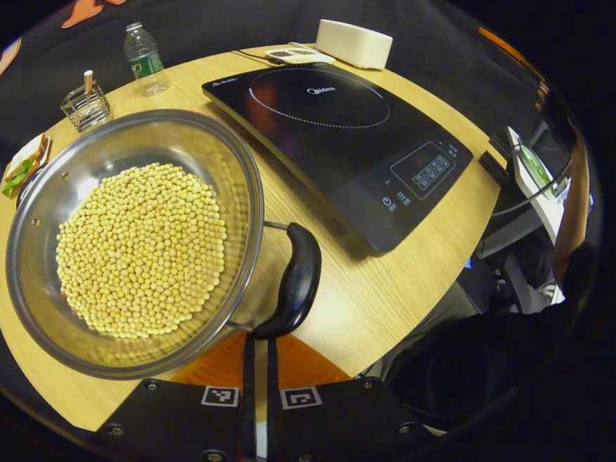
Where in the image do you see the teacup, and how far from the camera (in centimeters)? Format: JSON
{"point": null, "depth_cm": null}
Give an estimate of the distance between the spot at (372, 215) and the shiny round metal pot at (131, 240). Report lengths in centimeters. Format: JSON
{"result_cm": 22.2}
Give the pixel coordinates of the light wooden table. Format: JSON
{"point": [371, 299]}
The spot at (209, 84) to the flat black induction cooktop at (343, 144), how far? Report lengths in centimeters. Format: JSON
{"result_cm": 22.9}
